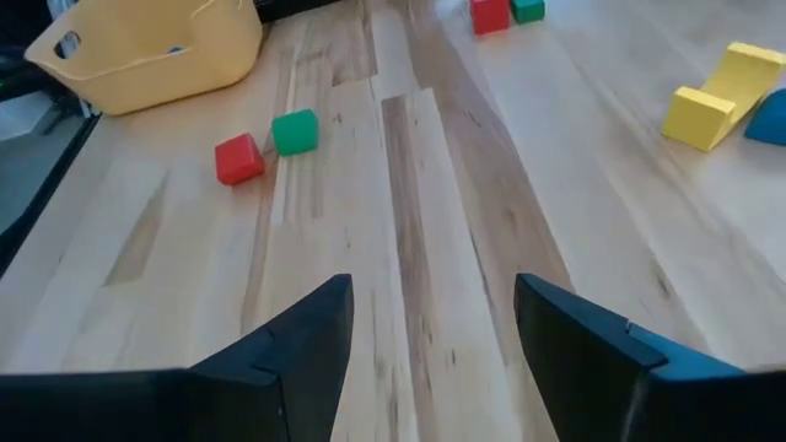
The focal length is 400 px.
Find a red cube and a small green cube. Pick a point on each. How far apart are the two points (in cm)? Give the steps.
Red cube: pixel (238, 158), depth ≈ 29.8 cm
Small green cube: pixel (296, 127), depth ≈ 31.2 cm
Offset in the image plane ≈ 4.8 cm
Depth offset = 31.2 − 29.8 = 1.4 cm
Distance = √(offset in the image plane² + depth offset²) = √(4.8² + 1.4²) = 5.0 cm
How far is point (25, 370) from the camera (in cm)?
24.9
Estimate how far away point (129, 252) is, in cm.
29.3
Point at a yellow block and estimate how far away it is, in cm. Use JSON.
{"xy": [708, 111], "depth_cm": 21.6}
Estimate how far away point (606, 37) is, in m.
0.316
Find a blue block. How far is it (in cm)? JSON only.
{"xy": [765, 130], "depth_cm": 22.2}
